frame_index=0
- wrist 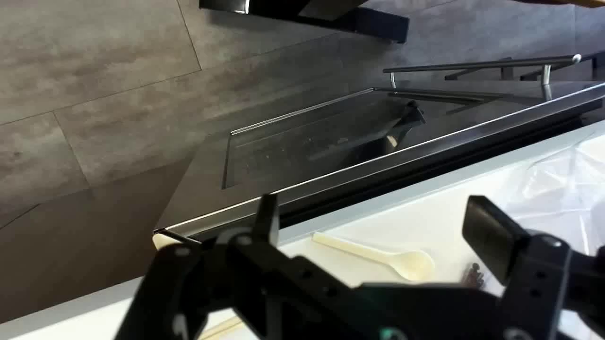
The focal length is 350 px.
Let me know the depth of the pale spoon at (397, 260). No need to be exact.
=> approx. 38 cm
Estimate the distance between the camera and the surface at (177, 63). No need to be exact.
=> approx. 108 cm
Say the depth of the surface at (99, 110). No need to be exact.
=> approx. 108 cm
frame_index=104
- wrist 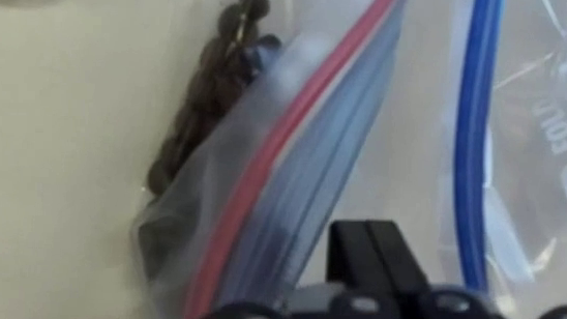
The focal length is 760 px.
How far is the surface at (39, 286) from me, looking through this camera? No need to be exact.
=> approx. 20 cm
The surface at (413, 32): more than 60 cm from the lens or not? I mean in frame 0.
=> yes
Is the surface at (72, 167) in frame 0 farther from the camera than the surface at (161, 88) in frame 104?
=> yes
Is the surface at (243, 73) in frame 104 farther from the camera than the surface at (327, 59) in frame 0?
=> no
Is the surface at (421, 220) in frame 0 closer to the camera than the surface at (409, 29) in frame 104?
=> no
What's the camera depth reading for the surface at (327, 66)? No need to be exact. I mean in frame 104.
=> approx. 22 cm
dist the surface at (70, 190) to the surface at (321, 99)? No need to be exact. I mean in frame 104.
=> approx. 7 cm
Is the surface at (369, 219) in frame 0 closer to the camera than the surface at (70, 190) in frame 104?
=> no
